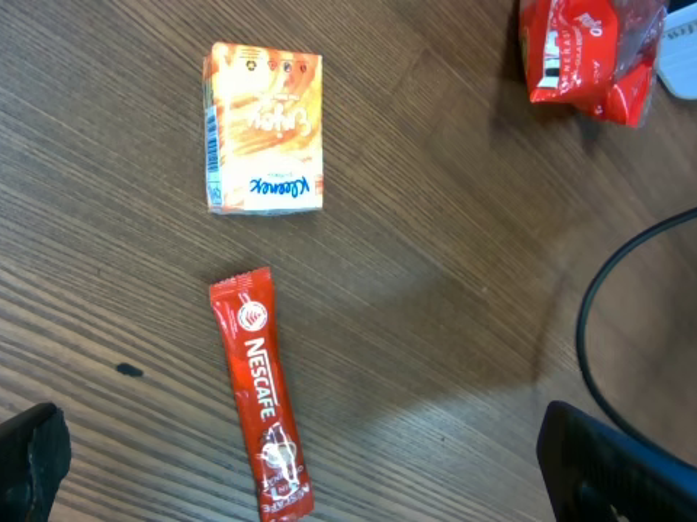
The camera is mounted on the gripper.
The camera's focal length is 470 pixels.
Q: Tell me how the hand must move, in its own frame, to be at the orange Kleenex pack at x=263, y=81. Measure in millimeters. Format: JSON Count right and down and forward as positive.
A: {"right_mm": -18, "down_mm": -52, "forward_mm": 156}
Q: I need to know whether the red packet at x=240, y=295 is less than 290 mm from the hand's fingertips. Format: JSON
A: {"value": true}
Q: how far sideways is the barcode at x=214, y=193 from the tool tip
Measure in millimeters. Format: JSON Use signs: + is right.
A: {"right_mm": -42}
